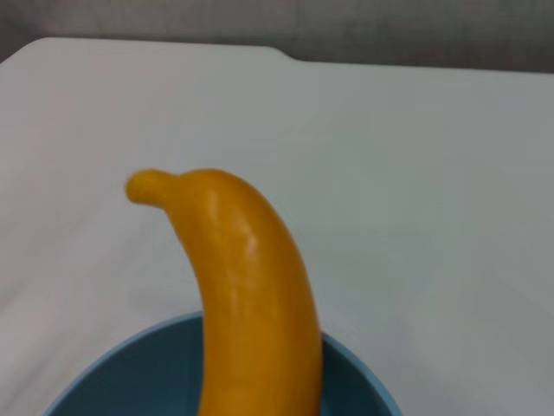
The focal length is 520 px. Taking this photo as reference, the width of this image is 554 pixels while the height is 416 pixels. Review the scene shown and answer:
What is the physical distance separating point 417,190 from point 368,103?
11.2 centimetres

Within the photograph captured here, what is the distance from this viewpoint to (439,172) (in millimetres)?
373

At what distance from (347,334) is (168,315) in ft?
0.382

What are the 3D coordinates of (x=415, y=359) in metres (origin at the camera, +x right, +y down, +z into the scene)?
(0.071, 0.080, 0.282)

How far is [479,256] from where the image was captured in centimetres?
31.9

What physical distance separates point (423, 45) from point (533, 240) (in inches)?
10.02

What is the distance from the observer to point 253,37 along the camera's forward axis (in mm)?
590

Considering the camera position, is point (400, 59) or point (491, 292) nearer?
point (491, 292)

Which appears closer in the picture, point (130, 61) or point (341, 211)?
point (341, 211)

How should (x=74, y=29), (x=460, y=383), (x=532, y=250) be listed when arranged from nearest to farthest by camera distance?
(x=460, y=383)
(x=532, y=250)
(x=74, y=29)

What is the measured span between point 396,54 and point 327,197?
0.715 ft

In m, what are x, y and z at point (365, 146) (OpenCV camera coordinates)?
(0.065, -0.049, 0.409)

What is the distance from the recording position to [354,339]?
298mm

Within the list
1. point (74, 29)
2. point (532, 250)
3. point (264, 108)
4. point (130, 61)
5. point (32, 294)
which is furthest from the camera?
point (74, 29)

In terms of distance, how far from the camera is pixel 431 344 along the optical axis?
11.27 inches

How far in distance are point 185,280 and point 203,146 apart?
145 millimetres

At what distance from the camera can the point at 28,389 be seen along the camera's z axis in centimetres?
31.5

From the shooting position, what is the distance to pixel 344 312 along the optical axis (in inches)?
12.26

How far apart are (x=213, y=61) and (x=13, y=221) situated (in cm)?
25.8

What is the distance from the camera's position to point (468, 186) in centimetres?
35.7

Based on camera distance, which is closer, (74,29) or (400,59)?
(400,59)

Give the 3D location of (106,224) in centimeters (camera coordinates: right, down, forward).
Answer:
(-13.7, 1.2, 41.1)

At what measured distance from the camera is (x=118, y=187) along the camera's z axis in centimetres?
44.4
